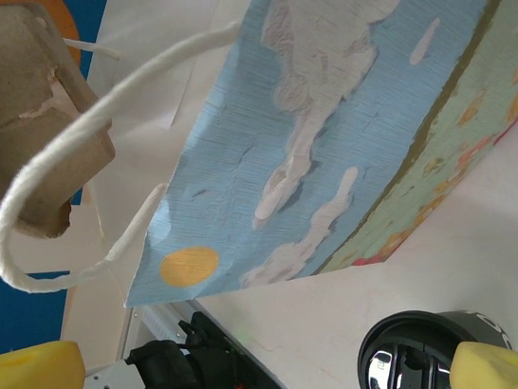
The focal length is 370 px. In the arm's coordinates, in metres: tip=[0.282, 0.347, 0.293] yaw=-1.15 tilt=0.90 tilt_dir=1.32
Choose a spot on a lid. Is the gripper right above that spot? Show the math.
Lid: at (406, 356)
Going straight down, the gripper lands at: (514, 282)
Gap right in the image: about -0.035 m
Gap up in the image: about -0.040 m
Image right, in the arm's axes = (cos(yaw), sin(yaw)) = (cos(-1.15), sin(-1.15)) = (0.408, -0.913)
Image up, in the arm's axes = (-sin(yaw), cos(yaw)) = (0.913, 0.408)
Move = gap right * image right + gap up * image up = -0.035 * (0.408, -0.913) + (-0.040) * (0.913, 0.408) = (-0.051, 0.016) m
New position = tip + move = (0.282, 0.347) + (-0.051, 0.016) = (0.231, 0.363) m
Length of the move = sqrt((-0.051)^2 + 0.016^2) = 0.053 m
Lined up (within 0.02 m)? 0.053 >= 0.02, so no
